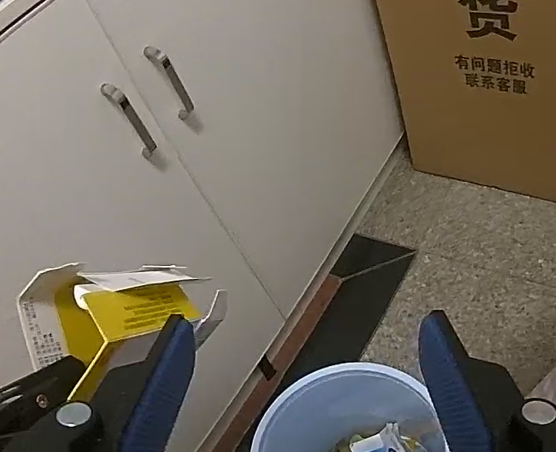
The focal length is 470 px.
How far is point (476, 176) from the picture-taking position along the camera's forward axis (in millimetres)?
980

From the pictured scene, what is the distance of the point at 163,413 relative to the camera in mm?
93

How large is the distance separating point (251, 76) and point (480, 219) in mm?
586

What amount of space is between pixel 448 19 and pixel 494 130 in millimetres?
252

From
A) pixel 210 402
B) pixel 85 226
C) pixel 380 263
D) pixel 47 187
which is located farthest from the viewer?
pixel 380 263

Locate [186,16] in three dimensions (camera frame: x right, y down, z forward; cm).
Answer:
(-11.2, -24.7, 51.8)

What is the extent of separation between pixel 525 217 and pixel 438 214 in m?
0.19

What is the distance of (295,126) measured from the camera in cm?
73.7

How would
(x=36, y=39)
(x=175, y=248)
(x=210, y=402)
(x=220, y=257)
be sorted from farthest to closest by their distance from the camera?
1. (x=210, y=402)
2. (x=220, y=257)
3. (x=175, y=248)
4. (x=36, y=39)

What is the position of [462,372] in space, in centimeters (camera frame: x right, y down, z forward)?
(3.8, 3.1, 9.0)

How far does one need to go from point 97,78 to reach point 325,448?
0.61 m

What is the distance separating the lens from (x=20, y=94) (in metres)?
0.39

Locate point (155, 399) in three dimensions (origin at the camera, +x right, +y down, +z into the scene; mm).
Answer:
(-25, 35, 90)

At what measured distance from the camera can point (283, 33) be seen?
2.156 feet

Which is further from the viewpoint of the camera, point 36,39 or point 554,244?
point 554,244

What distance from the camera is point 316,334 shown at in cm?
91.1

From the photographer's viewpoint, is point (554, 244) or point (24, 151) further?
point (554, 244)

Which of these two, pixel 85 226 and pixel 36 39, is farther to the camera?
pixel 85 226

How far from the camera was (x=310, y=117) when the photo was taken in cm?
76.5

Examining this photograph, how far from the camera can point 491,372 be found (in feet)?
0.29

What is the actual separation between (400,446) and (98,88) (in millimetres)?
637

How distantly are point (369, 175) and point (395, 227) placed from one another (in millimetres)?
127

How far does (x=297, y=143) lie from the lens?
757 millimetres
